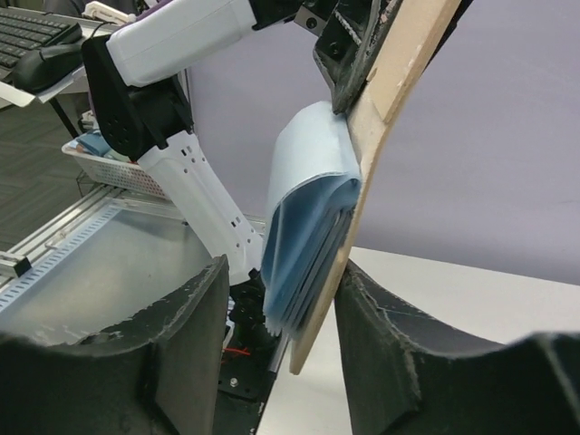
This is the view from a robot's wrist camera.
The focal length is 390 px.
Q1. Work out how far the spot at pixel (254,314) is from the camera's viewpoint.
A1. Around 20.0 in.

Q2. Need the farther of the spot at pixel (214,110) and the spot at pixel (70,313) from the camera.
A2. The spot at pixel (214,110).

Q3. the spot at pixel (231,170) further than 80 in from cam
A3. No.

